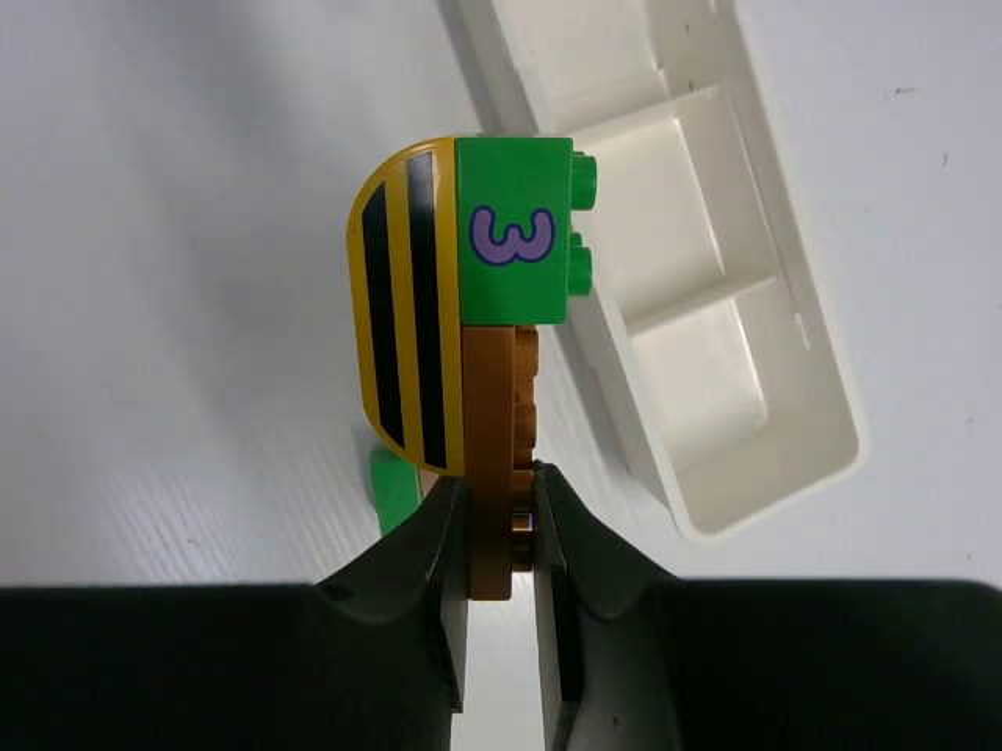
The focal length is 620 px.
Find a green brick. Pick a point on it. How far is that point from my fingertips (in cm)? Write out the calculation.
Where the fingertips would meet: at (500, 472), depth ≈ 14.9 cm
Green brick: at (517, 180), depth ≈ 10.0 cm
Forward = object depth − fingertip depth = 10.0 − 14.9 = -4.9 cm
Right of the fingertips ≈ 0.4 cm
Down from the fingertips ≈ -5.4 cm
Straight-line distance = √(forward² + right² + down²) = √((-4.9)² + 0.4² + (-5.4)²) = 7.3 cm
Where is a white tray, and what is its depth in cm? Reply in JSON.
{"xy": [711, 348], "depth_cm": 31.0}
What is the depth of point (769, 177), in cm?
26.0
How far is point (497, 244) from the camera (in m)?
0.103
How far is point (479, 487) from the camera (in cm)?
12.3
